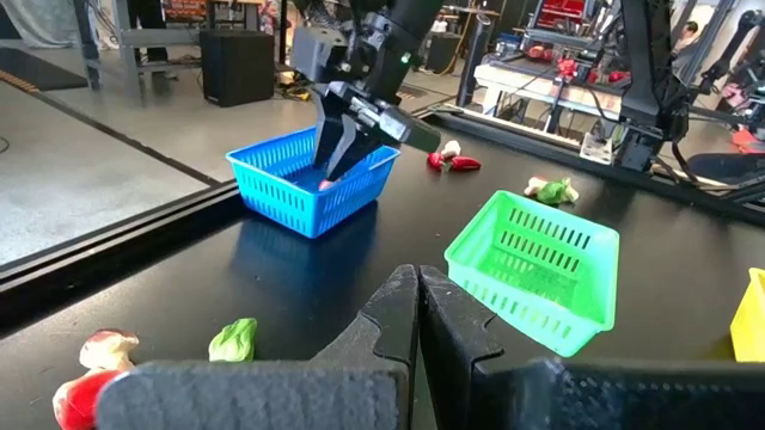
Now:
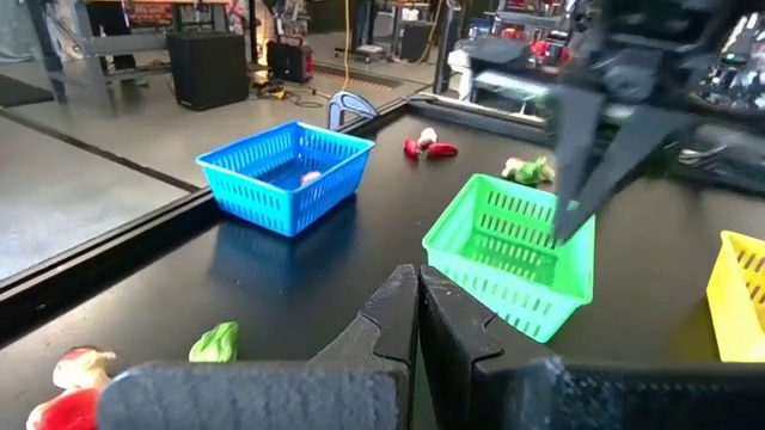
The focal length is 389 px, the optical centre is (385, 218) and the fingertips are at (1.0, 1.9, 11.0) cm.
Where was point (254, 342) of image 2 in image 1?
[273, 339]
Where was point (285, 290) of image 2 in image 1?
[304, 291]
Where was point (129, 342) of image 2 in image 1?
[153, 328]
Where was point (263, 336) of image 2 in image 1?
[282, 333]
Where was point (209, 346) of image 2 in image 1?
[229, 341]
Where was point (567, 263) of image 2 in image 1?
[587, 286]
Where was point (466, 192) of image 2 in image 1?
[489, 208]
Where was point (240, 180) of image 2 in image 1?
[267, 179]
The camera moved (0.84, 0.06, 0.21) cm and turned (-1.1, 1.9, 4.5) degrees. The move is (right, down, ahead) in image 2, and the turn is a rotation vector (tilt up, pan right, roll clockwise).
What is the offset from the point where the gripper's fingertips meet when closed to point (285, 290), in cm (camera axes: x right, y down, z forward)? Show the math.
Same point in image 1: (304, 291)
Lens distortion: small, but there's too little parallax to triangulate reliably
Depth ≈ 29.1 cm
Right of the camera = (x - centre x) × depth / focal length = (285 - 385) × 29.1 / 389 = -7.5 cm
Down from the camera = (y - centre y) × depth / focal length = (290 - 218) × 29.1 / 389 = 5.4 cm
From the fingertips = (right, down, depth) - fingertips = (-7.5, 5.4, 29.1) - (1.0, 1.9, 11.0) = (-8.5, 3.5, 18.1) cm
Would the fingertips close on that exact spot? no
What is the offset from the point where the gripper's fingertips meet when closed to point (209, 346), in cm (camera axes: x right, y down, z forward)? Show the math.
Same point in image 1: (229, 341)
Lens distortion: small
Without the rotation = (229, 341) rotated by (1.1, -1.9, -4.5) degrees = (225, 347)
Disparity in x = 225 - 209 = 16 px
Pixels from centre = 225 - 385 = -160 px
Depth = (focal length × move right - pixels from centre × move ahead) / disparity = (389 × 0.84 - (-160) × 0.21) / 16 = (326.76 - (-33.6)) / 16 = 360.36 / 16 = 22.5 cm
Right of the camera = (x - centre x) × depth / focal length = (209 - 385) × 22.5 / 389 = -10.2 cm
Down from the camera = (y - centre y) × depth / focal length = (346 - 218) × 22.5 / 389 = 7.4 cm
From the fingertips = (right, down, depth) - fingertips = (-10.2, 7.4, 22.5) - (1.0, 1.9, 11.0) = (-11.2, 5.5, 11.5) cm
Would the fingertips close on that exact spot? no
